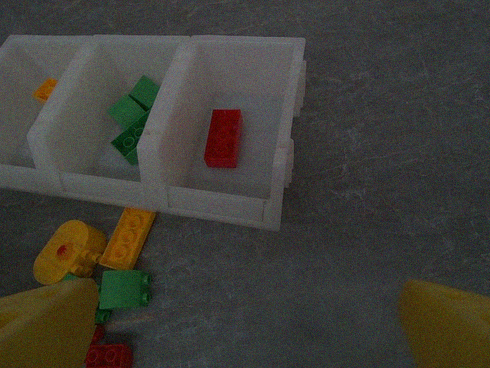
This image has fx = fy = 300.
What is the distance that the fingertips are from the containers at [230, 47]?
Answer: 0.278 m
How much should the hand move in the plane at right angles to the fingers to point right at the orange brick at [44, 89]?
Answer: Left: 0.250 m, then up: 0.015 m
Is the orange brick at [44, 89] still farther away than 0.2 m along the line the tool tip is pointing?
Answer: Yep
